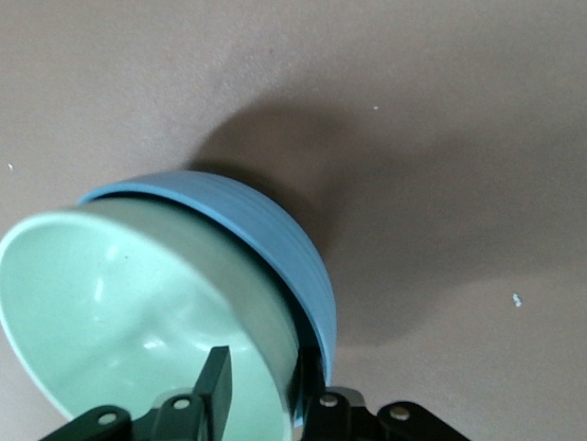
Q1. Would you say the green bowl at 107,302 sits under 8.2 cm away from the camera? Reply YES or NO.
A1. NO

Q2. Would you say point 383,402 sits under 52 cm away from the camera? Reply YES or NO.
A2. YES

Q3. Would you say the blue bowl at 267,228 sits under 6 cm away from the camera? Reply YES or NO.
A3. NO

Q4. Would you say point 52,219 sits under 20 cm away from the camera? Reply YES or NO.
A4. YES

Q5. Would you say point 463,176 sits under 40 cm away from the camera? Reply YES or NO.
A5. YES

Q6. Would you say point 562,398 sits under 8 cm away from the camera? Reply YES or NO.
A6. NO

